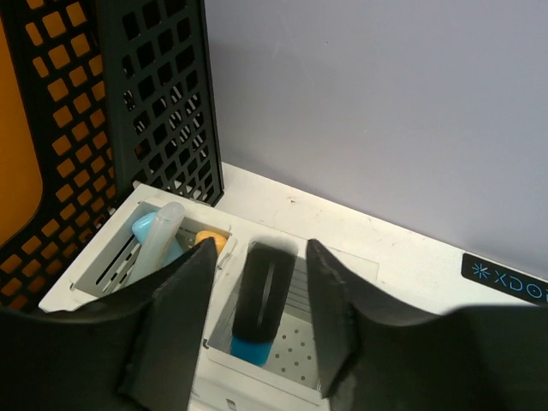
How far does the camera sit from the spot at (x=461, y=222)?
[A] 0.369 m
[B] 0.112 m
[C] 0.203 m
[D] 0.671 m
A

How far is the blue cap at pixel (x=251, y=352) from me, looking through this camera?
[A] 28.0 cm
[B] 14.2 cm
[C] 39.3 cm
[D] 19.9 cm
D

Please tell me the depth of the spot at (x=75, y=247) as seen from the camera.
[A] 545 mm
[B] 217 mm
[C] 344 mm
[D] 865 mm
C

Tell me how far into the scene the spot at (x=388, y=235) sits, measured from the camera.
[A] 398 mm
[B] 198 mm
A

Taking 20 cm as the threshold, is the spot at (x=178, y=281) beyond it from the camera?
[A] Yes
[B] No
B

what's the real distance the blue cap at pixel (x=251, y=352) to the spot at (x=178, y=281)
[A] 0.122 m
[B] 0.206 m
A

